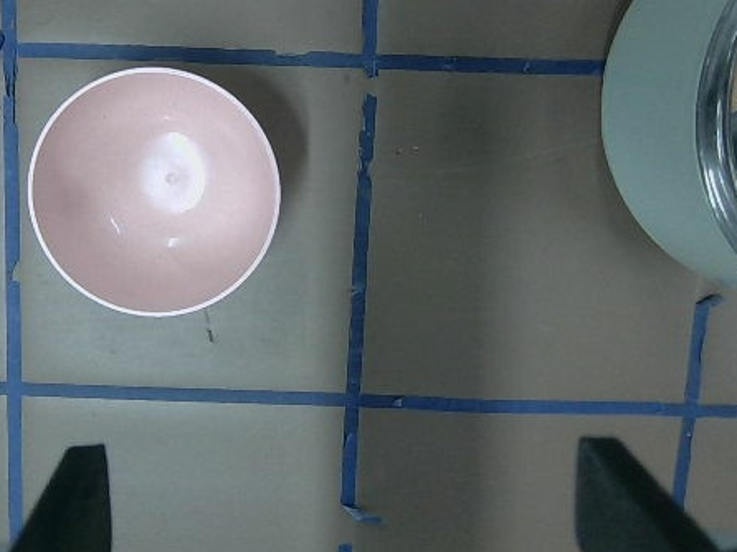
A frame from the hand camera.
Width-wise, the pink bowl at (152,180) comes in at 15 cm.
